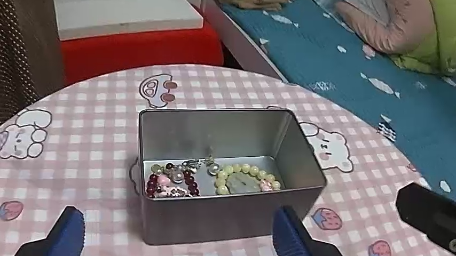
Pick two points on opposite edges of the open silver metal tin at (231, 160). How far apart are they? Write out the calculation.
Physical span: about 11.7 cm
Edge pixels: (229, 108), (235, 239)
Span in pixels = sqrt((235 - 229)^2 + (239 - 108)^2) = 131 px
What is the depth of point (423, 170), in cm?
74.7
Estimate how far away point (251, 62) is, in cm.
123.2
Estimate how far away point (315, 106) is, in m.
0.427
